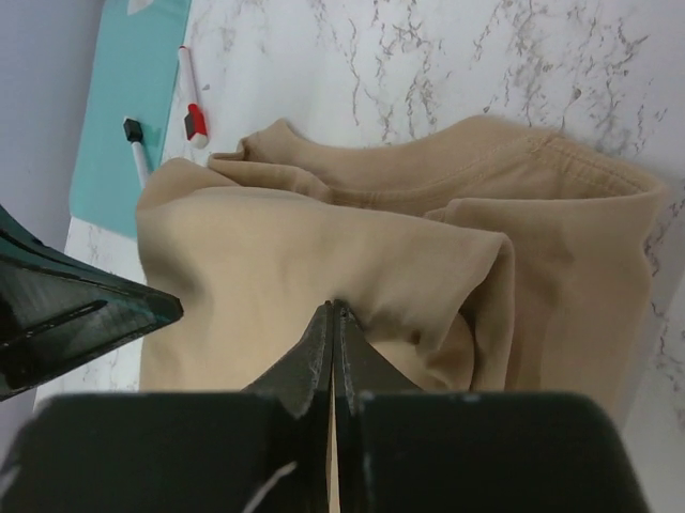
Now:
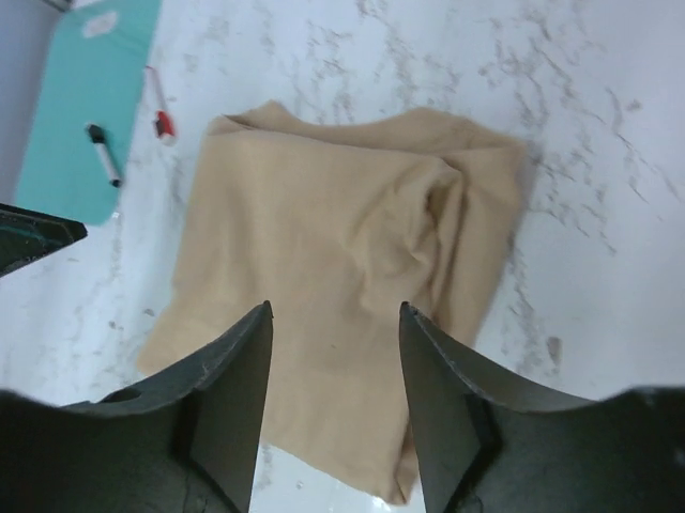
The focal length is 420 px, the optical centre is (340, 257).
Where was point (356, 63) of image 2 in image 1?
[445, 29]
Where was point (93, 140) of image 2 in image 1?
[129, 138]
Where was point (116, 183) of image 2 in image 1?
hidden
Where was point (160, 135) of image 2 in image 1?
[190, 135]
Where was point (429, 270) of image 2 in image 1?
hidden
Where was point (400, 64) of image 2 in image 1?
[521, 27]
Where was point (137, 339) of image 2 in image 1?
hidden
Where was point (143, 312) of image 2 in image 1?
hidden
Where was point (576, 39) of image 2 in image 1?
out of view
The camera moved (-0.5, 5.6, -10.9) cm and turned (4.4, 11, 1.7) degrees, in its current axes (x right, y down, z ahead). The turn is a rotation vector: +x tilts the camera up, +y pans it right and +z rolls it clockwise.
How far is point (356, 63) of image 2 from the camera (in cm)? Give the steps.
In image 1: (445, 29)
Lens distortion: small
With the camera's turn undone = (445, 29) rotated by (-4.4, -11, -1.7) degrees = (354, 73)
Shift in y = 73 - 63 = 10 px
Pixels from centre = 73 - 257 = -184 px
Depth = (focal length × move down - pixels from centre × move ahead) / shift = (420 × 5.6 - (-184) × (-10.9)) / 10 = (2352 - 2005.6) / 10 = 346.4 / 10 = 34.6 cm
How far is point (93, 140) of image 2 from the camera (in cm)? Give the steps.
In image 1: (129, 138)
Lens distortion: small
With the camera's turn undone = (129, 138) rotated by (-4.4, -11, -1.7) degrees = (18, 168)
Shift in x = 18 - 93 = -75 px
Pixels from centre = 18 - 340 = -322 px
Depth = (focal length × move right - pixels from centre × move ahead) / shift = (420 × (-0.5) - (-322) × (-10.9)) / (-75) = (-210 - 3509.8) / (-75) = -3719.8 / (-75) = 49.6 cm
